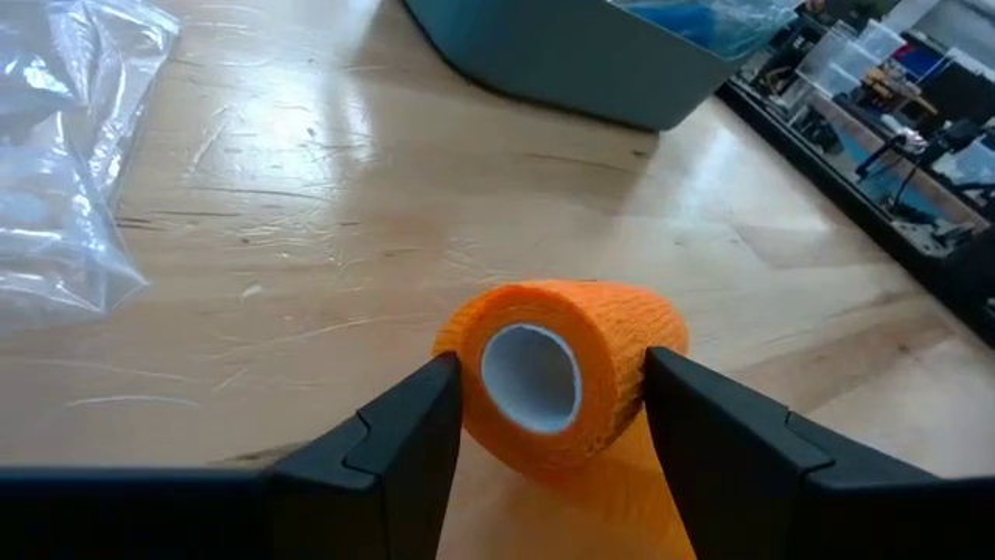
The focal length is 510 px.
up-down alignment to the roll, tool frame (meters; use signs: + is down): -0.009
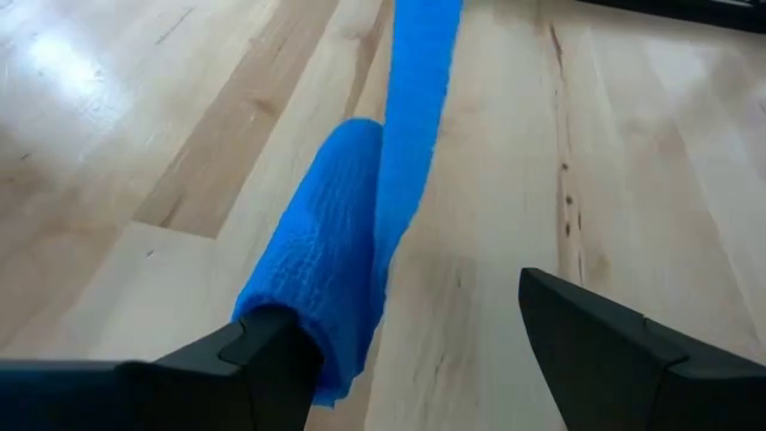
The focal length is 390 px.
up-down alignment to the cloth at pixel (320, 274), tool frame (meters; count down as positive): -0.011
